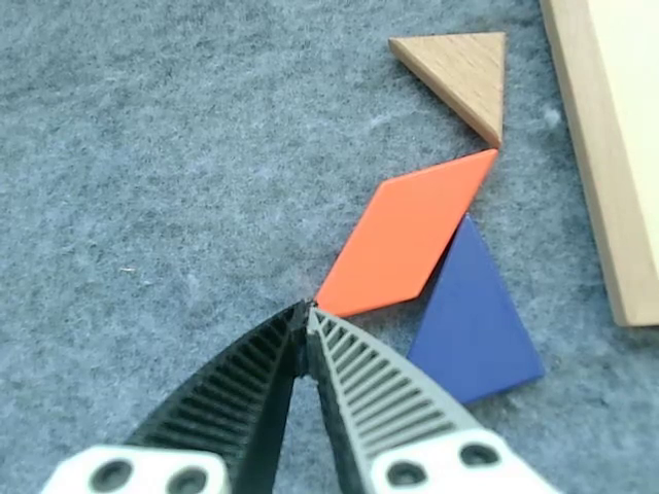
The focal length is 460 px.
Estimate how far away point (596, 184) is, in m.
0.125
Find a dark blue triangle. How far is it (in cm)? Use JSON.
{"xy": [469, 324], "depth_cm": 12.5}
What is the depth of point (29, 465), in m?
0.154
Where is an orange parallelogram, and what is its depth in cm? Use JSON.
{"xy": [406, 235], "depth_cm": 13.1}
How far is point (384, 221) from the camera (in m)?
0.134
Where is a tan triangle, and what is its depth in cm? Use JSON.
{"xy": [464, 71], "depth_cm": 13.6}
